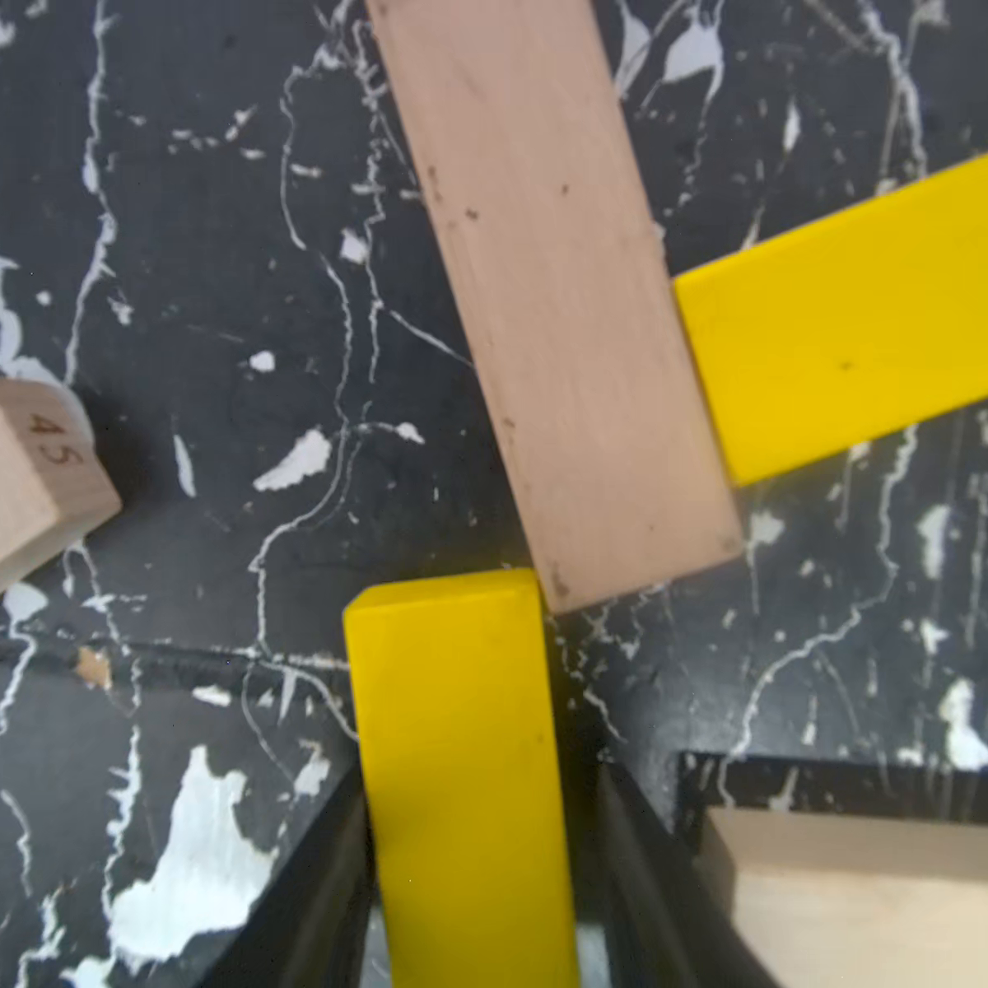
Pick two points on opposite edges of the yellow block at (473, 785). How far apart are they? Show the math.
True size ≈ 2.8 cm
Opposite edges: (368, 798), (559, 776)
Size in the image = sqrt((559 - 368)^2 + (798 - 776)^2) = 192 px
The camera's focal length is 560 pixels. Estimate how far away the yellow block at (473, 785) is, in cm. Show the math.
Depth = focal length * true size / size in the image = 560 * 2.8 / 192 = 8.2 cm
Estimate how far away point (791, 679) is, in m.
0.092
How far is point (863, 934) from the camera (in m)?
0.081
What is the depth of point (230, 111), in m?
0.092
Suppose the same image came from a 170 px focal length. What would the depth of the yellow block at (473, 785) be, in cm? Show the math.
Depth = focal length * true size / size in the image = 170 * 2.8 / 192 = 2.5 cm
